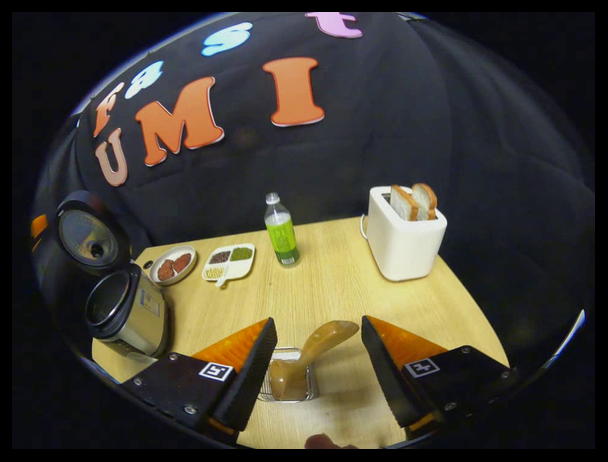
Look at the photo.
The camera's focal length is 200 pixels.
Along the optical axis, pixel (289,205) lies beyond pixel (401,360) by 576 mm.
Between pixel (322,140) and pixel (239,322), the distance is 570 mm.
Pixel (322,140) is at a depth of 512 mm.
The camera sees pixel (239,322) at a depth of 347 mm.
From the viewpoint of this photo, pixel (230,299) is 408 mm away.
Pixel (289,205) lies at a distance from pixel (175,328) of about 543 mm.
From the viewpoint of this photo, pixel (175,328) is 334 mm away.
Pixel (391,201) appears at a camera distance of 372 mm.
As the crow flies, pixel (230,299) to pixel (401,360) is 419 mm.
